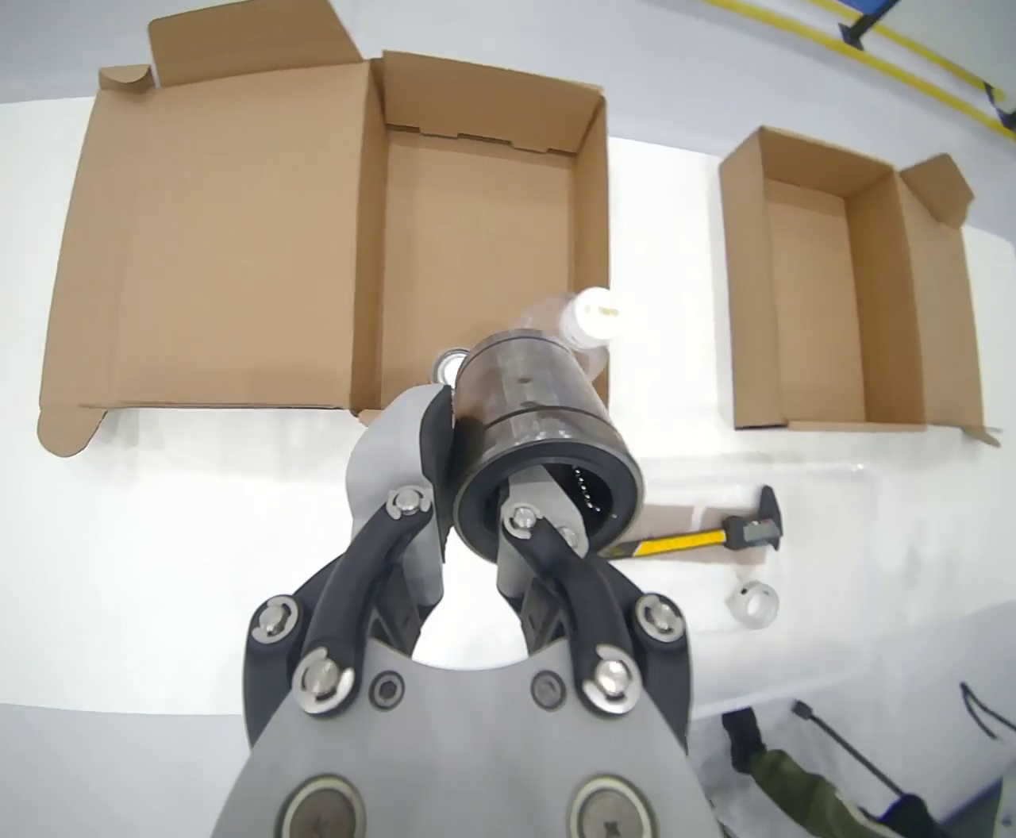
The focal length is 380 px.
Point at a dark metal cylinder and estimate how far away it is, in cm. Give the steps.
Location: (527, 405)
Opposite edges: (454, 450), (617, 433)
Size in pixels = sqrt((617 - 454)**2 + (450 - 433)**2) = 164 px
Physical size ~ 4.8 cm
Depth = focal length * physical size / size in pixels = 380 * 4.8 / 164 = 11.1 cm
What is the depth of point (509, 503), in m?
0.099
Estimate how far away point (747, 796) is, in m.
1.160
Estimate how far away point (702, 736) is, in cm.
115.7
